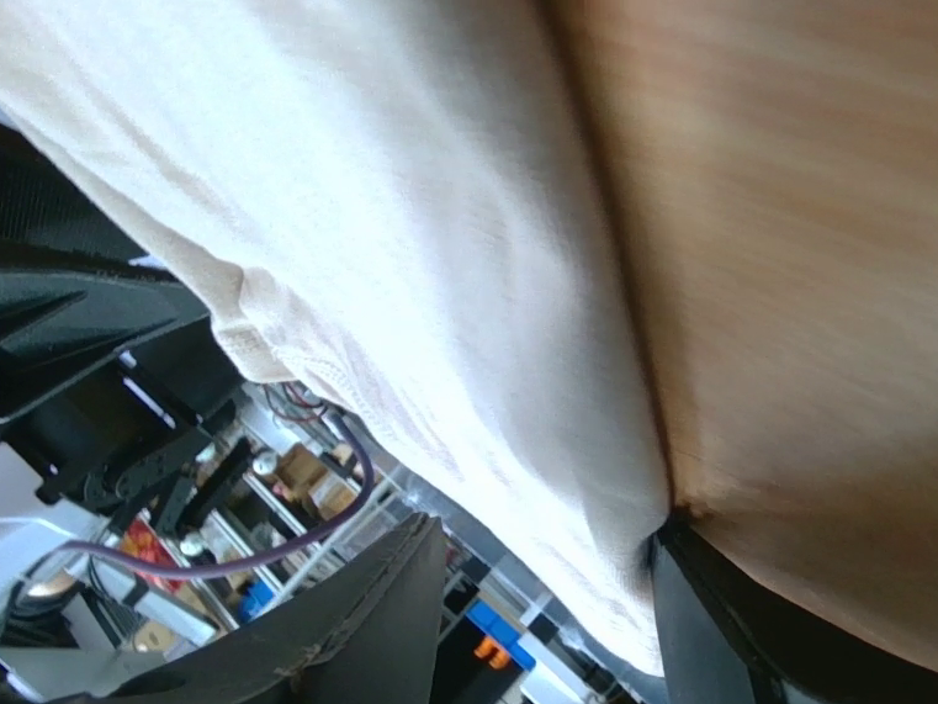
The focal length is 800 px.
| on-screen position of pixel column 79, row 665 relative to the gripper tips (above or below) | Below. |
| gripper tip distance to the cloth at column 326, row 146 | 8cm. |
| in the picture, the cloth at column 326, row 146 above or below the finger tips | Above. |
